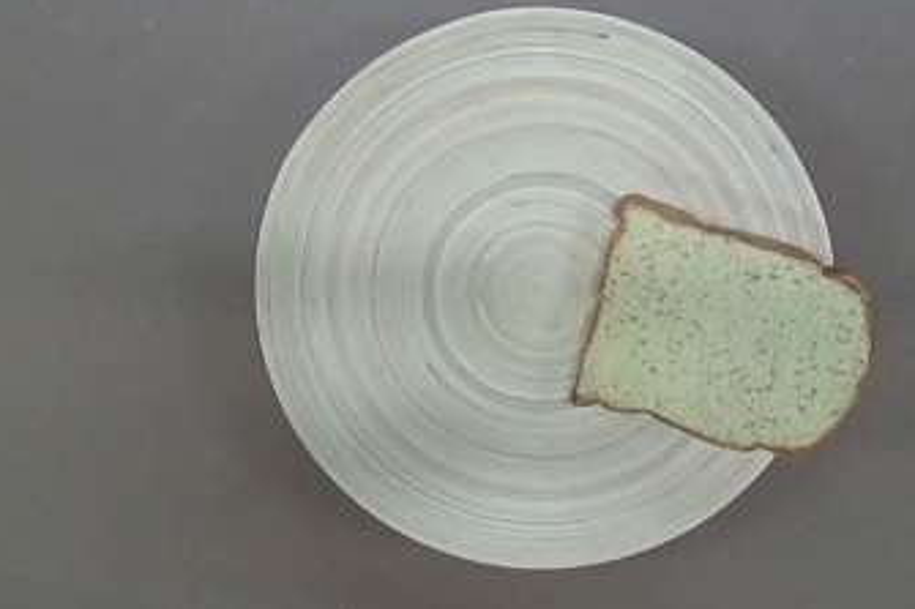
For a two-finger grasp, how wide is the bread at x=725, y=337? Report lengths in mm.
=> My estimate is 139 mm.
